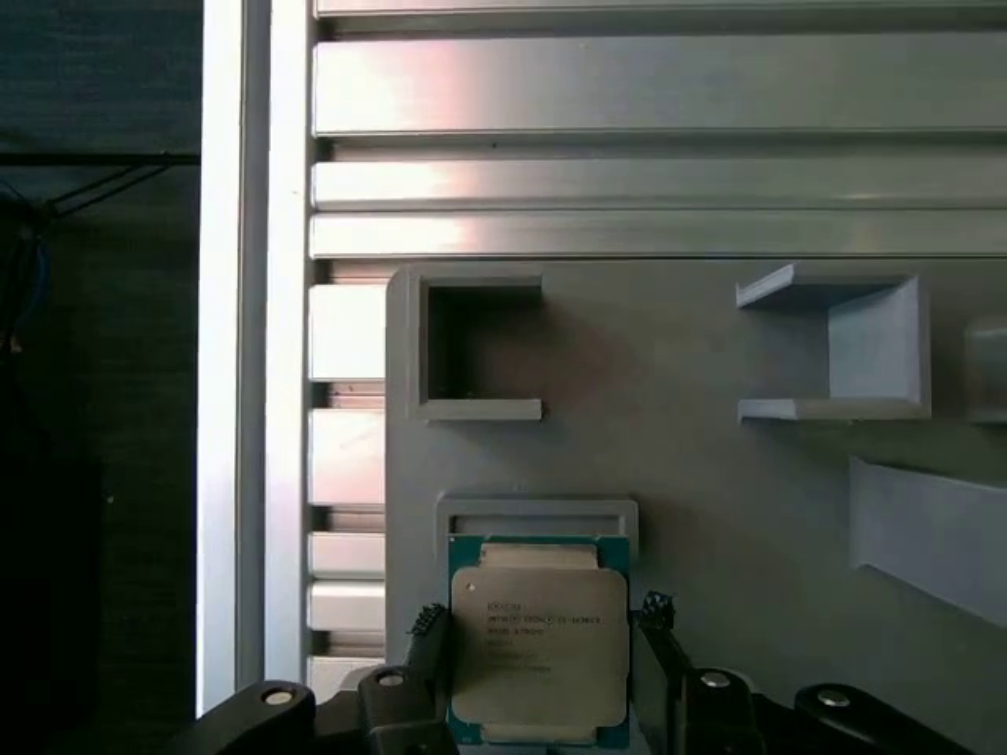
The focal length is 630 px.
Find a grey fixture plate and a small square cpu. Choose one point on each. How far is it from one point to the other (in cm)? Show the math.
Grey fixture plate: pixel (638, 353), depth ≈ 19.0 cm
Small square cpu: pixel (540, 604), depth ≈ 15.1 cm
Difference across the image ≈ 7.1 cm
Depth difference = 19.0 − 15.1 = 3.9 cm
Total distance = √(difference across the image² + depth difference²) = √(7.1² + 3.9²) = 8.1 cm
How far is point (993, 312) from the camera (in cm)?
18.6
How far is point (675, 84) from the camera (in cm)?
19.6
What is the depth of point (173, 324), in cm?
106.1
